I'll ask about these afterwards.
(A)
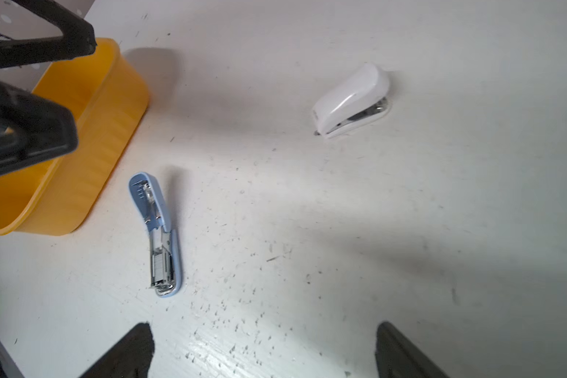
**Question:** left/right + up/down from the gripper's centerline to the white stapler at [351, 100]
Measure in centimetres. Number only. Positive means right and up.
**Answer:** 6.8, 6.3

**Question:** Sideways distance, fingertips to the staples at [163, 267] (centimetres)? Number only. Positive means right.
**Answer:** -8.8

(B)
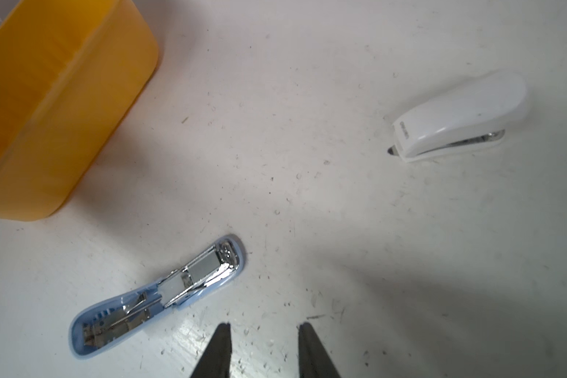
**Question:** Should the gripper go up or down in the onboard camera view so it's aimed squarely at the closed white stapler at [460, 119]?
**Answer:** up

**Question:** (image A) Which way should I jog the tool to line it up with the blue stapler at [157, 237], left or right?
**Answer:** left

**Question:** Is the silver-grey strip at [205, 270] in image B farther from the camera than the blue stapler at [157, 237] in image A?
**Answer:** no

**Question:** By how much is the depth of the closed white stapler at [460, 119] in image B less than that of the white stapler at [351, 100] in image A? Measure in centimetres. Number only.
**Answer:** 5.7

